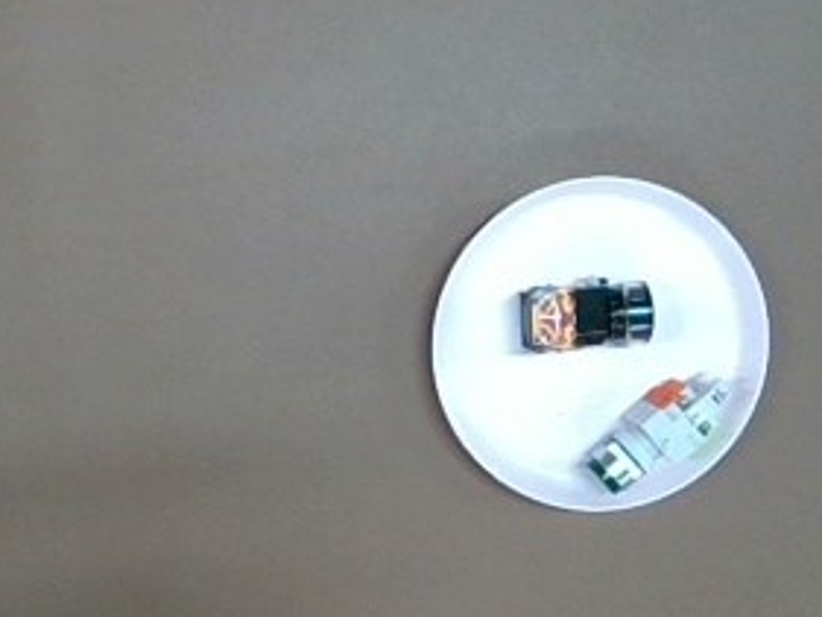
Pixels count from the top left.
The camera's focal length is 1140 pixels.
the plate at (528,416) breadth - 184 millimeters.
the plate at (528,416) distance from lens - 636 millimeters.
